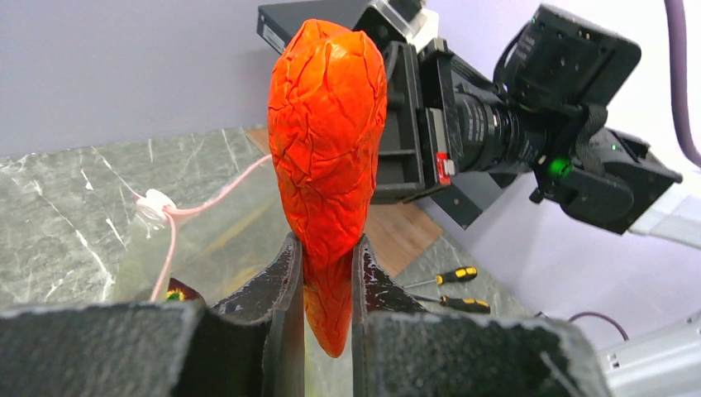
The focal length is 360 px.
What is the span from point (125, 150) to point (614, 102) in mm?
830

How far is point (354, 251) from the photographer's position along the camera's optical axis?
122 mm

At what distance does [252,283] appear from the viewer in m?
0.092

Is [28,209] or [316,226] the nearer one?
[316,226]

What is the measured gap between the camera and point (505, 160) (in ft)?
0.867

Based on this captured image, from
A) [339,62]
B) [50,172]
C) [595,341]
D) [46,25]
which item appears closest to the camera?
[339,62]

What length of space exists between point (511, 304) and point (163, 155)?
75.1 cm

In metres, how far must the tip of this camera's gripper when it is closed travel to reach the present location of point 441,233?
0.698

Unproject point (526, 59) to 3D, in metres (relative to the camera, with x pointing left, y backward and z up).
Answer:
(-0.117, -0.234, 0.093)

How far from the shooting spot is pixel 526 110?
26.1 centimetres

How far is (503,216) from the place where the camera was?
75.6cm

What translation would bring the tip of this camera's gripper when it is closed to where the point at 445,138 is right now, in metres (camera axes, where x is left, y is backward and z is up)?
(-0.065, -0.070, 0.056)

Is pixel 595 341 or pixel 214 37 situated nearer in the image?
pixel 214 37

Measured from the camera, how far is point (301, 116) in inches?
3.64

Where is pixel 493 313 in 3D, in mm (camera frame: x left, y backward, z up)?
(-285, -705, -223)

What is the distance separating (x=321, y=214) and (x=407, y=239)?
2.133ft

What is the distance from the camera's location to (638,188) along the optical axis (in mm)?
256

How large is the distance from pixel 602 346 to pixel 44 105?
105.1 centimetres

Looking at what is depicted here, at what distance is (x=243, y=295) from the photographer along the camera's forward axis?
3.28 inches

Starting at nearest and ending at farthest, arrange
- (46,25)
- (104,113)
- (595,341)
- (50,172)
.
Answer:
1. (46,25)
2. (50,172)
3. (104,113)
4. (595,341)

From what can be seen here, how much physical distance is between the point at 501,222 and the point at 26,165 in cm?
84.7

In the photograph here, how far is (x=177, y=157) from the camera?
0.658 m

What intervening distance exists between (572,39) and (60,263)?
585 mm

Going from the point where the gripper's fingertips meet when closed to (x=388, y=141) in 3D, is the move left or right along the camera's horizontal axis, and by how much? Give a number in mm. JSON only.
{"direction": "right", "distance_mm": 31}

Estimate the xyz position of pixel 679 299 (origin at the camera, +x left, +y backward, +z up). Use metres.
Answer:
(-0.553, -0.592, -0.166)

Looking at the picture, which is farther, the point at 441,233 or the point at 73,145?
the point at 441,233

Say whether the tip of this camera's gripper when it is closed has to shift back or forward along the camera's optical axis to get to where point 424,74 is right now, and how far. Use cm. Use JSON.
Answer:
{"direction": "forward", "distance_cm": 8.9}
